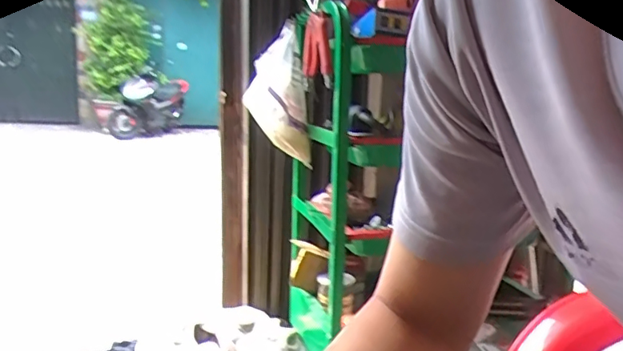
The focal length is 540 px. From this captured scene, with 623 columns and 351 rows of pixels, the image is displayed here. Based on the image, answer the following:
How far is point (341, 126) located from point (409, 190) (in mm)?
662

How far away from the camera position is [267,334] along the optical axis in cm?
130.5

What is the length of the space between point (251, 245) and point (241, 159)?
24.0 centimetres

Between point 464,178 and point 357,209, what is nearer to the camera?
point 464,178

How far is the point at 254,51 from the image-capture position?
1286 mm

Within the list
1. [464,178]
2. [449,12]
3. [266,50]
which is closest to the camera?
[449,12]

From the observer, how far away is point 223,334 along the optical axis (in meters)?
1.258

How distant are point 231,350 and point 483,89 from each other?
1080 millimetres

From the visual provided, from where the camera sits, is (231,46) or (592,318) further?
(231,46)

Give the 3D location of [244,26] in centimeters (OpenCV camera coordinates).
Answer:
(-15.9, -35.6, 129.1)

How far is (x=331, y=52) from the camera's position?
1.003 meters

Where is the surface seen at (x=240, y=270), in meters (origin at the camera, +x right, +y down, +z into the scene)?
(-0.192, 0.257, 1.469)

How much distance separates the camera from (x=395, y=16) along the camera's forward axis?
107.1 centimetres

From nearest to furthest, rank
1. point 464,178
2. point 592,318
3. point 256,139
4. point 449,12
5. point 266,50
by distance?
1. point 449,12
2. point 464,178
3. point 592,318
4. point 266,50
5. point 256,139

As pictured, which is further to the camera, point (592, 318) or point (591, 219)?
point (592, 318)

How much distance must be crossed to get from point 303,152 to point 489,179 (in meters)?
0.893

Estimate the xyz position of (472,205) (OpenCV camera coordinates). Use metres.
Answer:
(0.098, 0.018, 0.330)

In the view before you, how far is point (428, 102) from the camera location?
1.041ft

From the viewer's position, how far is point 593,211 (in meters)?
0.219

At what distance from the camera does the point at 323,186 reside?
1375mm

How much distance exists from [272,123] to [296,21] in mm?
225

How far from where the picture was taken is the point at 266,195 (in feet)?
4.709

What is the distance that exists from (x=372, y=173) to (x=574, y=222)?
1188 millimetres
